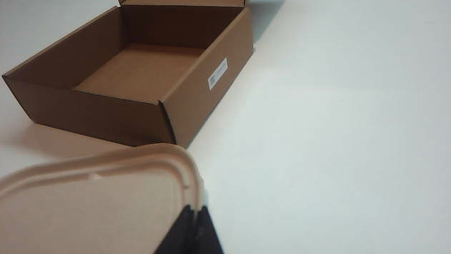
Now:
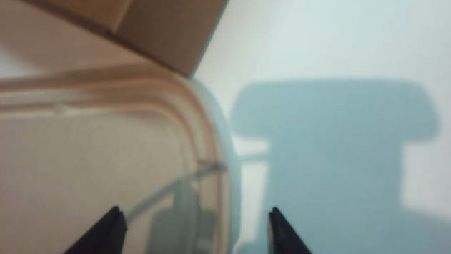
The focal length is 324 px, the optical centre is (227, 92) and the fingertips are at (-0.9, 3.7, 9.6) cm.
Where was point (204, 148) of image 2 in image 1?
[188, 180]
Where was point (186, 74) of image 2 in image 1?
[182, 146]
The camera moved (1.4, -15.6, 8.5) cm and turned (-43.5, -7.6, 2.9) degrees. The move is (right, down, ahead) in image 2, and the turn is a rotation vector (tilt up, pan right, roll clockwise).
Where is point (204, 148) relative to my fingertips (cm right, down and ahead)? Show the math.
Match in image 1: (188, 180)
Lens distortion: small
With the camera's turn undone = (188, 180) rotated by (43.5, 7.6, -2.9) degrees = (230, -82)
Disparity in y = -82 - 148 = -230 px
Pixels from centre = -82 - 92 = -174 px
Depth = (focal length * move down - pixels from centre * move ahead) / disparity = (324 * (-15.6) - (-174) * 8.5) / (-230) = (-5054.4 - (-1479)) / (-230) = -3575.4 / (-230) = 15.5 cm
Right of the camera = (x - centre x) * depth / focal length = (204 - 227) * 15.5 / 324 = -1.1 cm
Down from the camera = (y - centre y) * depth / focal length = (148 - 92) * 15.5 / 324 = 2.7 cm
Offset = (right, down, depth) - fingertips = (-1.1, 2.7, 15.5) - (-0.9, 3.7, 9.6) = (-0.2, -1.0, 5.9) cm
If I closed now, would that point be between the fingertips? no
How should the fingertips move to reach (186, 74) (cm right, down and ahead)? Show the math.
Match in image 1: (182, 146)
Lens distortion: small
With the camera's turn undone = (182, 146) rotated by (43.5, 7.6, -2.9) degrees = (219, -125)
Disparity in y = -125 - 74 = -199 px
Pixels from centre = -125 - 92 = -217 px
Depth = (focal length * move down - pixels from centre * move ahead) / disparity = (324 * (-15.6) - (-217) * 8.5) / (-199) = (-5054.4 - (-1844.5)) / (-199) = -3209.9 / (-199) = 16.1 cm
Right of the camera = (x - centre x) * depth / focal length = (186 - 227) * 16.1 / 324 = -2.0 cm
Down from the camera = (y - centre y) * depth / focal length = (74 - 92) * 16.1 / 324 = -0.9 cm
Offset = (right, down, depth) - fingertips = (-2.0, -0.9, 16.1) - (-0.9, 3.7, 9.6) = (-1.1, -4.6, 6.5) cm
If I closed now, would that point be between the fingertips? no
